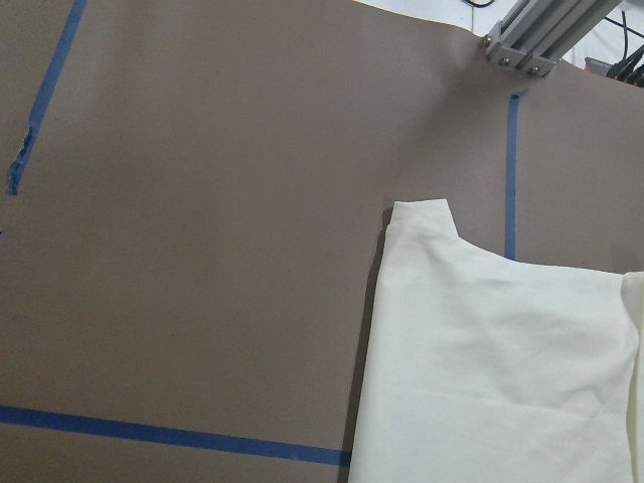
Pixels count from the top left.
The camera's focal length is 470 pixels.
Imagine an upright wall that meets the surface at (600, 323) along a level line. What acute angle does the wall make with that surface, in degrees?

90°

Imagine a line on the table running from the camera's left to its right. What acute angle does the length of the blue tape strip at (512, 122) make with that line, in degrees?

80°

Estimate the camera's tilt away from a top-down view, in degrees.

21°

